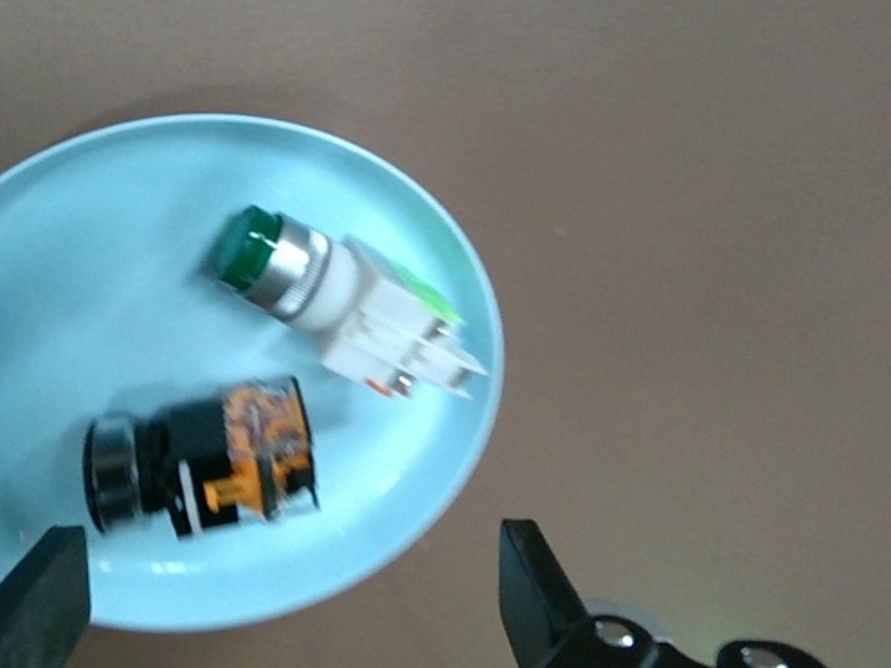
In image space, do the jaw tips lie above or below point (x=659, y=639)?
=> above
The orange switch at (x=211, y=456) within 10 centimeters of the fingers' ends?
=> yep
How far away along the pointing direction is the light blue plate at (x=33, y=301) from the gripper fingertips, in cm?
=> 4.1 centimeters
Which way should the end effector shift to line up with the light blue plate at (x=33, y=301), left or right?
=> left
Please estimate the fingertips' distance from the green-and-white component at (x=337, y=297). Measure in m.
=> 0.064 meters
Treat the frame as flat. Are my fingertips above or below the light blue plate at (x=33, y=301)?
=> below
